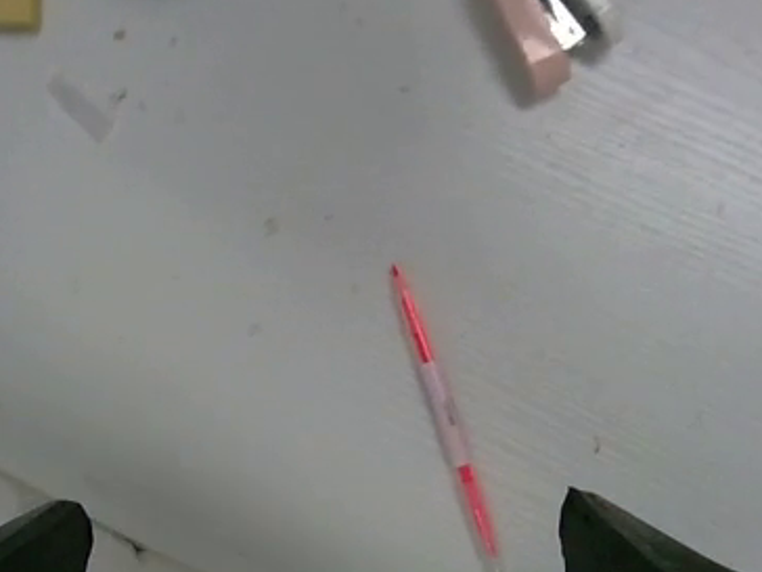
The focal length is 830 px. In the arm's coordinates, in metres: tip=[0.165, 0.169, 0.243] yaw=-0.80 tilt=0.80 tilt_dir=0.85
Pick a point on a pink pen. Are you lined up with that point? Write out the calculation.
Pink pen: at (438, 390)
Spot straight below the gripper: (382, 410)
Gap right in the picture ≈ 0.025 m
Gap up in the picture ≈ 0.009 m
Picture right, in the arm's axes = (cos(yaw), sin(yaw)) = (cos(-0.80), sin(-0.80)) = (0.697, -0.717)
Picture up, in the arm's axes = (-sin(yaw), cos(yaw)) = (0.717, 0.697)
Move = gap right · picture right + gap up · picture up = 0.025 · (0.697, -0.717) + 0.009 · (0.717, 0.697) = (0.024, -0.012) m
New position = tip + move = (0.165, 0.169) + (0.024, -0.012) = (0.189, 0.157) m
Length of the move = √(0.024² + (-0.012)²) = 0.027 m
Lined up (within 0.02 m)? 0.027 ≥ 0.02, so no
